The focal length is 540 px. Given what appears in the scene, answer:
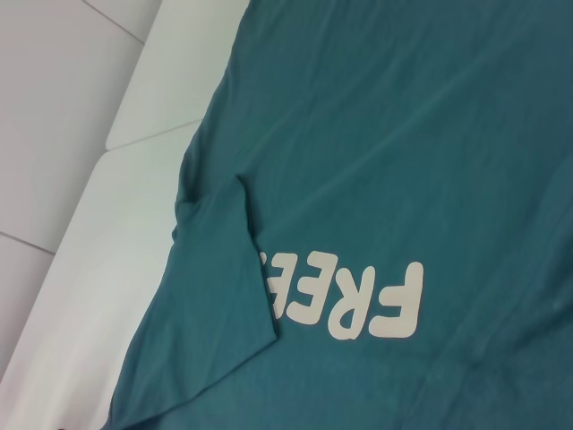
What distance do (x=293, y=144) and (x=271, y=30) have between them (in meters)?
0.190

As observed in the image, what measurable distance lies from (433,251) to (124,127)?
0.634m

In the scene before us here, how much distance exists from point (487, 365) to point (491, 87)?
171mm

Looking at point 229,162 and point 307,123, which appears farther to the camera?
point 229,162

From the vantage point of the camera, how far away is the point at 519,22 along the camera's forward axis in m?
0.345

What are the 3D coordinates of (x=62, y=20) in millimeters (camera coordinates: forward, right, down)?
(873, -366, -314)

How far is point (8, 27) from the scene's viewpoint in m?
0.817

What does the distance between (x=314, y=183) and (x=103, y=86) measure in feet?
2.068

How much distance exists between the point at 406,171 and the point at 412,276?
0.251 ft

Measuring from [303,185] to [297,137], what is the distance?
0.191ft

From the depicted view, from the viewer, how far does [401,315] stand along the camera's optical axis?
316 mm

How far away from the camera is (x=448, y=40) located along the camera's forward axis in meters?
0.386

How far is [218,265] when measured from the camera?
47.8cm

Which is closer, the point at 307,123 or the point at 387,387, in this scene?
the point at 387,387

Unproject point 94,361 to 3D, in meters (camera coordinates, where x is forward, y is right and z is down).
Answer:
(0.582, -0.210, 0.154)

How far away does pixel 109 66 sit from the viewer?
93.2 centimetres

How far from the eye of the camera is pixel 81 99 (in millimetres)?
899

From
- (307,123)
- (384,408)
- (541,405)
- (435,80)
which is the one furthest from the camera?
(307,123)

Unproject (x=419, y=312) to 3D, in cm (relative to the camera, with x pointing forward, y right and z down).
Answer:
(30.9, 7.3, 5.4)

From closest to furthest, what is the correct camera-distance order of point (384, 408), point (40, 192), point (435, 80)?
point (384, 408), point (435, 80), point (40, 192)

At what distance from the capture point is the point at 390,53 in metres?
0.428

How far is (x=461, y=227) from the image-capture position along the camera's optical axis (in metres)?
0.312

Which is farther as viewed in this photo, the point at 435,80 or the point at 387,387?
the point at 435,80
